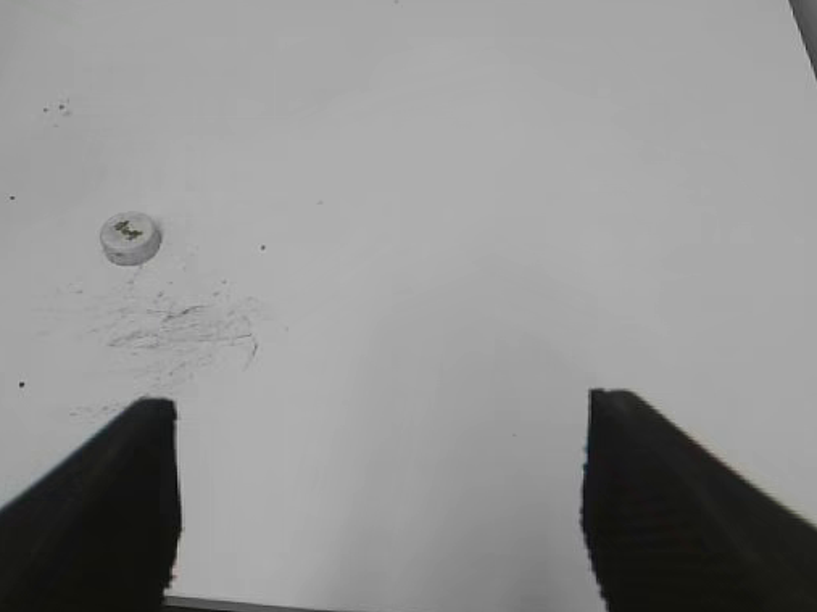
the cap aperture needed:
3.0 cm
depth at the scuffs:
40.5 cm
